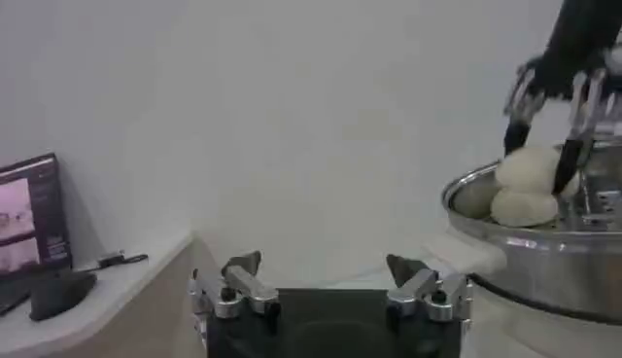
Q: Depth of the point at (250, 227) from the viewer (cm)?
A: 71.5 cm
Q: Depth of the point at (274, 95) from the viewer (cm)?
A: 65.7 cm
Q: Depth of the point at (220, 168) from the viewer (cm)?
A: 69.3 cm
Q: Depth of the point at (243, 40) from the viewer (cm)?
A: 64.0 cm
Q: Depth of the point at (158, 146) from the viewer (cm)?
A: 69.0 cm
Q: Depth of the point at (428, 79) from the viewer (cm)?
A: 63.0 cm
